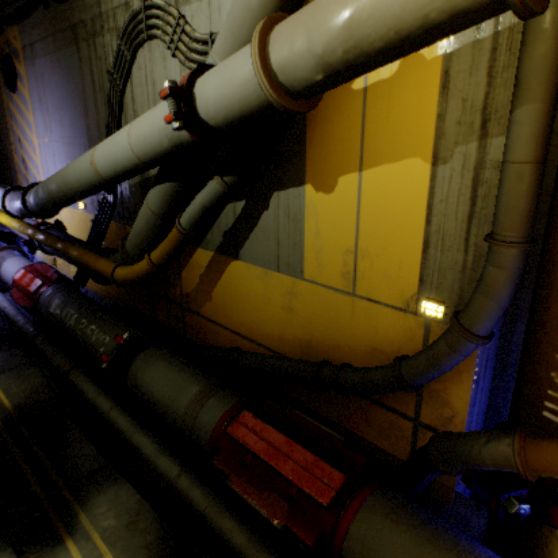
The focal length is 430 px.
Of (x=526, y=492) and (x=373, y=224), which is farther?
(x=373, y=224)

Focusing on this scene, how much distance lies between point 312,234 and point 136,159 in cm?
195

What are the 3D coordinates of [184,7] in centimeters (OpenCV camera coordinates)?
(-111, -319, 503)

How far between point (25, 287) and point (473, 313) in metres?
8.09

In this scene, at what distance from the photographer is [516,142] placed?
274cm

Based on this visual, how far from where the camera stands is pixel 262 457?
3.89m

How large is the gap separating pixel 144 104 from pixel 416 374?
16.9 ft

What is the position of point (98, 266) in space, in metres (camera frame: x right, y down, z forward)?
(-2.50, -0.18, 5.94)

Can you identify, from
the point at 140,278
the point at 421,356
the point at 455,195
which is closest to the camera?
the point at 455,195

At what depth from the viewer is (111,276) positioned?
18.4ft

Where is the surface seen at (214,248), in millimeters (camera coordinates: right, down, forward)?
(-859, -404, 5743)

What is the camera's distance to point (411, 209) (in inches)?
143

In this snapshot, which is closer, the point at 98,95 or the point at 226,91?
the point at 226,91

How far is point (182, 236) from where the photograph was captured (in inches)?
194

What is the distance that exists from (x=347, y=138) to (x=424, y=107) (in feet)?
2.46

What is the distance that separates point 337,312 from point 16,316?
6379mm

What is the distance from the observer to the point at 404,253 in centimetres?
377

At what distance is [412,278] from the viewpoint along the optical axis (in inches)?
149

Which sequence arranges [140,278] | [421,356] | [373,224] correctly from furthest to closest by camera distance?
[140,278]
[373,224]
[421,356]

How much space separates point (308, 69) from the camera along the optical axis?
261cm

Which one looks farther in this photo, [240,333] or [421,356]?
[240,333]

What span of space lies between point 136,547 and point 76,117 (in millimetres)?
7124

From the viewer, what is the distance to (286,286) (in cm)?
493
